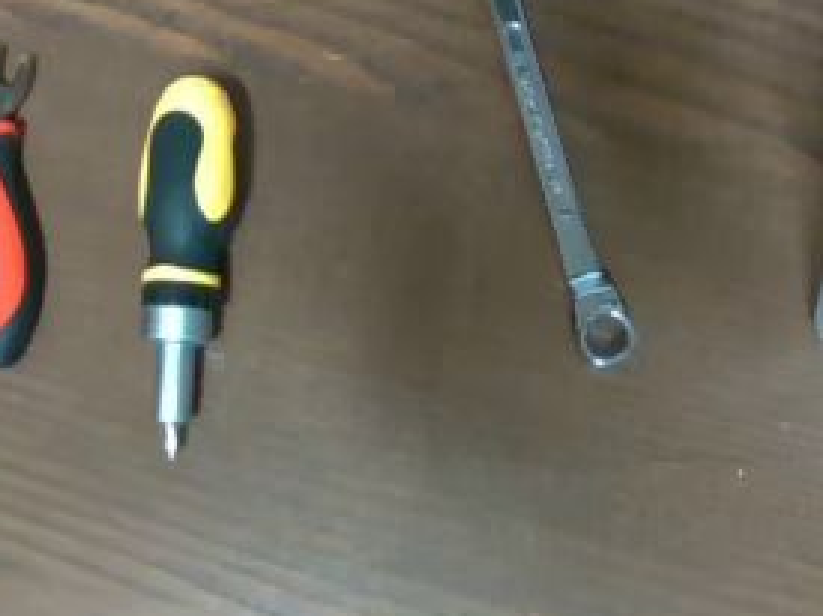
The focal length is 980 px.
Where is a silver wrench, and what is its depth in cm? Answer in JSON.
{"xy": [606, 327], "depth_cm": 31.6}
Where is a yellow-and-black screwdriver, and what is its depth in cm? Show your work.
Position in the image: (187, 195)
Edge pixels: (187, 79), (187, 426)
Apparent span = 426 - 79 = 347 px
True span ≈ 10.9 cm
Depth = focal length * true span / apparent span = 980 * 10.9 / 347 = 30.8 cm
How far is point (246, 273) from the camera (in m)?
0.32
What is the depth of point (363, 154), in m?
0.33
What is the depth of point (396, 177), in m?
0.33
